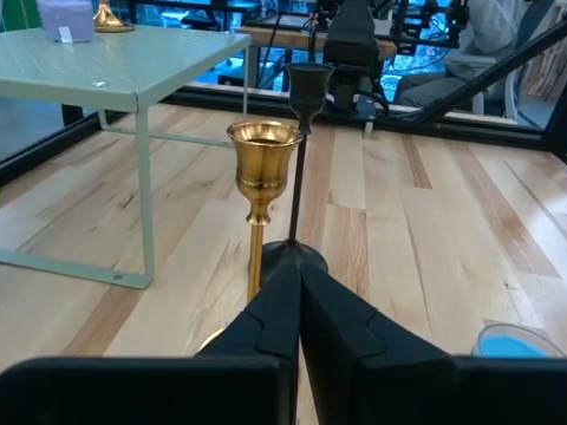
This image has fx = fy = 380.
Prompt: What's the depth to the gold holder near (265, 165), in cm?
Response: 16.5

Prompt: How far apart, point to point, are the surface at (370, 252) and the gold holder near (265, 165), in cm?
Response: 24.1

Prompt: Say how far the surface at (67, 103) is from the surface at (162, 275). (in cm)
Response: 15.4

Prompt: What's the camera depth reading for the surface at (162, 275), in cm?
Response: 32.1

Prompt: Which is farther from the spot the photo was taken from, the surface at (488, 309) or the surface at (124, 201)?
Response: surface at (124, 201)

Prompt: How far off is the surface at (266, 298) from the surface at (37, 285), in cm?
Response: 29.4

